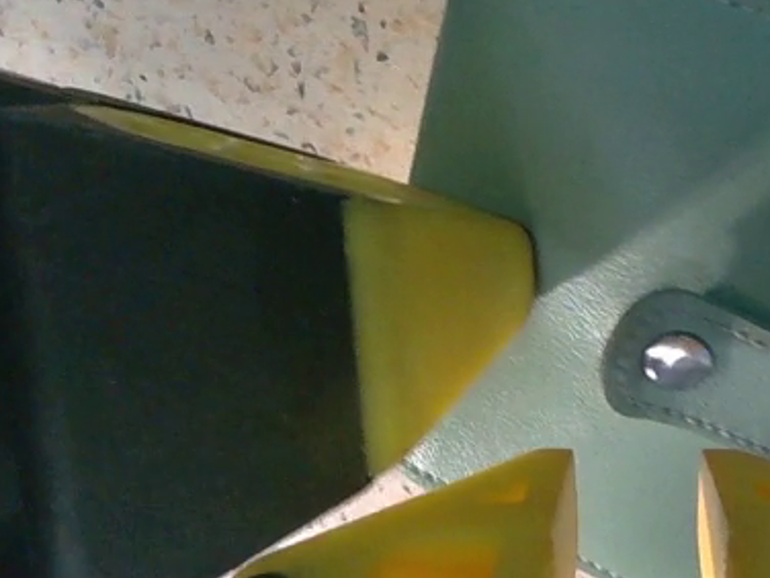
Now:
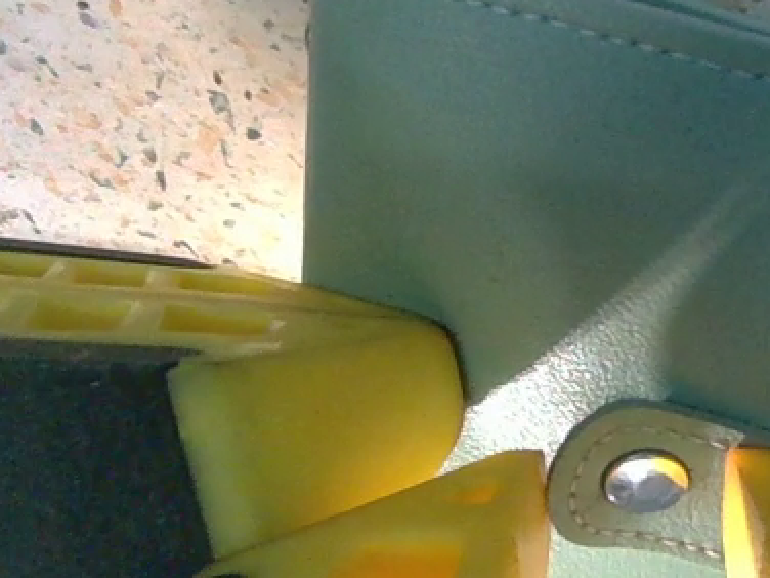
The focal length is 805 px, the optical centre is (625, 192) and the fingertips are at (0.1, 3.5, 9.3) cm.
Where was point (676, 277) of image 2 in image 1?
[719, 191]
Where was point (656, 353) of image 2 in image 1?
[697, 253]
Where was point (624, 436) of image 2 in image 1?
[665, 320]
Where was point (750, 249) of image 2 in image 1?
out of view
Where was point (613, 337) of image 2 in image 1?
[664, 237]
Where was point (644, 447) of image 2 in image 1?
[679, 330]
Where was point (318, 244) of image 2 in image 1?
[429, 150]
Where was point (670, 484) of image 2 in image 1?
[697, 365]
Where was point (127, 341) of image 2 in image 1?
[309, 179]
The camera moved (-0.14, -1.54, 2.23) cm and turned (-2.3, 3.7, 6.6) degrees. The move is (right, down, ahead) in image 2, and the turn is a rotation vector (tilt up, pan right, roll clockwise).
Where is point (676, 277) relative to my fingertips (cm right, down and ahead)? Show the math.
Same point in image 1: (719, 191)
Lens distortion: small
Without the rotation = (719, 191) rotated by (2.3, -3.7, -6.6) degrees = (664, 151)
Shift in y = 151 − 277 = -126 px
Pixels from centre = 151 − 192 = -41 px
Depth = (focal length × move down − pixels from centre × move ahead) ÷ shift = (805 × (-1.54) − (-41) × 2.23) ÷ (-126) = (-1239.7 − (-91.43)) ÷ (-126) = -1148.27 ÷ (-126) = 9.1 cm
Right of the camera = (x − centre x) × depth ÷ focal length = (676 − 625) × 9.1 ÷ 805 = 0.6 cm
Down from the camera = (y − centre y) × depth ÷ focal length = (277 − 192) × 9.1 ÷ 805 = 1.0 cm
Offset = (right, down, depth) − fingertips = (0.6, 1.0, 9.1) − (0.1, 3.5, 9.3) = (0.5, -2.5, -0.2) cm
Between the fingers? no
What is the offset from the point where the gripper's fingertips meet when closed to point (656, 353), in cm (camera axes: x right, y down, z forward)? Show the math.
Same point in image 1: (697, 253)
Lens distortion: small
Without the rotation = (697, 253) rotated by (2.3, -3.7, -6.6) degrees = (649, 215)
Shift in y = 215 − 353 = -138 px
Pixels from centre = 215 − 192 = 23 px
Depth = (focal length × move down − pixels from centre × move ahead) ÷ shift = (805 × (-1.54) − 23 × 2.23) ÷ (-138) = (-1239.7 − 51.29) ÷ (-138) = -1290.99 ÷ (-138) = 9.4 cm
Right of the camera = (x − centre x) × depth ÷ focal length = (656 − 625) × 9.4 ÷ 805 = 0.4 cm
Down from the camera = (y − centre y) × depth ÷ focal length = (353 − 192) × 9.4 ÷ 805 = 1.9 cm
Offset = (right, down, depth) − fingertips = (0.4, 1.9, 9.4) − (0.1, 3.5, 9.3) = (0.3, -1.6, 0.1) cm
Between the fingers? maybe
